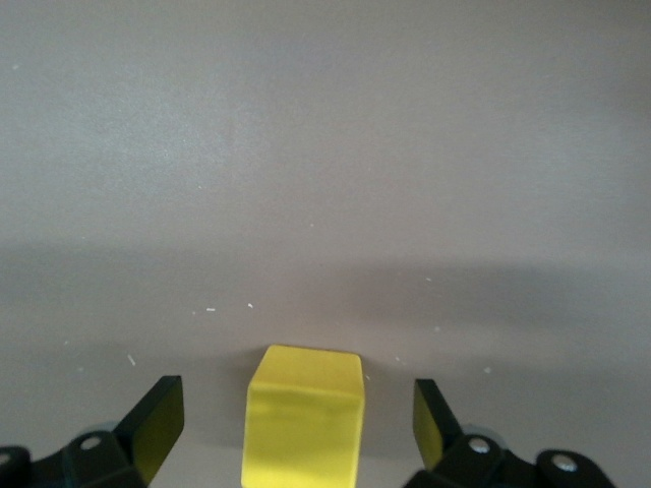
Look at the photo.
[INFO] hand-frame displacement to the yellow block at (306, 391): Right by 0.2 centimeters, then down by 0.1 centimeters, then back by 0.2 centimeters
